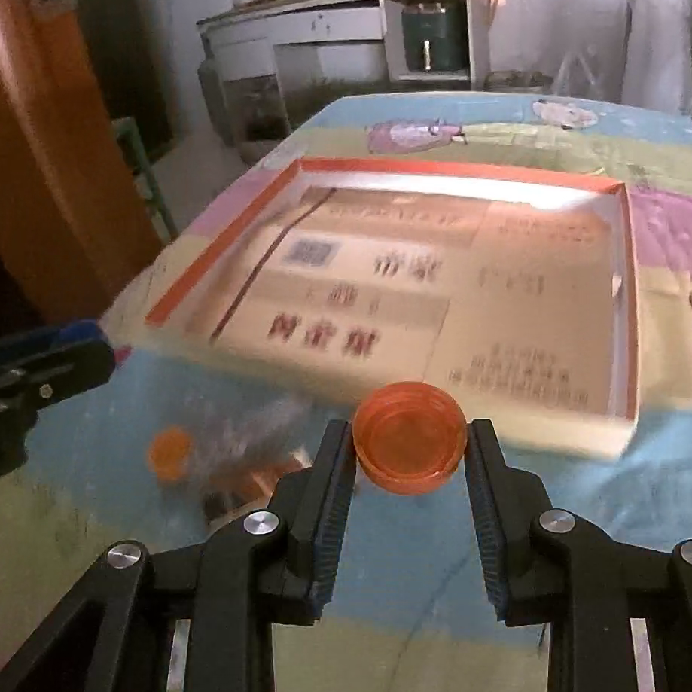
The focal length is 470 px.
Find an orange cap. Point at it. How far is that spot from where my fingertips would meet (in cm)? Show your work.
Where the fingertips would meet: at (417, 441), depth ~ 12.9 cm
Orange cap: at (411, 431), depth ~ 11.8 cm
Ahead = object depth - fingertip depth = 11.8 - 12.9 = -1.1 cm
Right of the fingertips ~ -0.2 cm
Down from the fingertips ~ -0.6 cm
Straight-line distance = sqrt(ahead**2 + right**2 + down**2) = sqrt((-1.1)**2 + (-0.2)**2 + (-0.6)**2) = 1.3 cm
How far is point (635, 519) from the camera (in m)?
0.183
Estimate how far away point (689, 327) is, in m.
0.262
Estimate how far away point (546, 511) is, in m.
0.079
